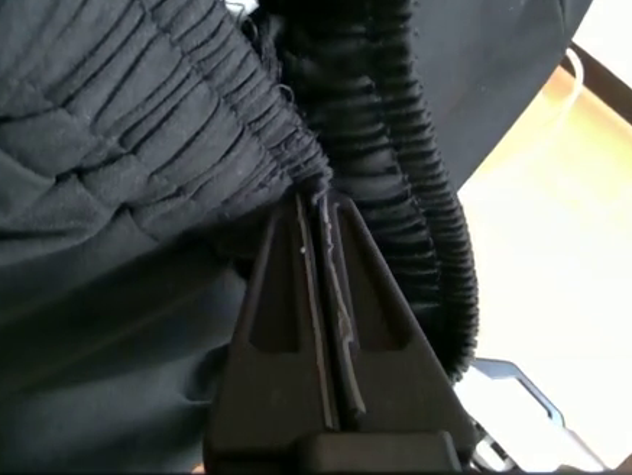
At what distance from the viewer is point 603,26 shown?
4.320ft

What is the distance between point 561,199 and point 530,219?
115mm

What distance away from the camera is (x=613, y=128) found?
1.457 metres

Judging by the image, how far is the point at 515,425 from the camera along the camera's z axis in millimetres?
892

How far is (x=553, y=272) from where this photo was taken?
4.394 feet

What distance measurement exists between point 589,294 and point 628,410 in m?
0.295

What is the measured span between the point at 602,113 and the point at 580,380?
77.8cm

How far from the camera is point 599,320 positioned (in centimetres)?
131.2

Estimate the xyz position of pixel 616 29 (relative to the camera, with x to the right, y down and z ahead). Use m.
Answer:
(0.786, -0.547, 1.298)

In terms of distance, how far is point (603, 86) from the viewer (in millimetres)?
1422

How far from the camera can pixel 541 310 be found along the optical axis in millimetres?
1312

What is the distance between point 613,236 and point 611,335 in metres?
0.272

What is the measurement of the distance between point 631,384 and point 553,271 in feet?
1.082

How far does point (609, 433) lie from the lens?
48.73 inches

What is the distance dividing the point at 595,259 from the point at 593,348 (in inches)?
9.40

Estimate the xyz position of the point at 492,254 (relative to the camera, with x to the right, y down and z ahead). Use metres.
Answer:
(0.477, 0.045, 1.340)

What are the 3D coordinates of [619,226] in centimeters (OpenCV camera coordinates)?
(83.9, -3.1, 138.3)

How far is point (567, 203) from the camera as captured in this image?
1.392 metres
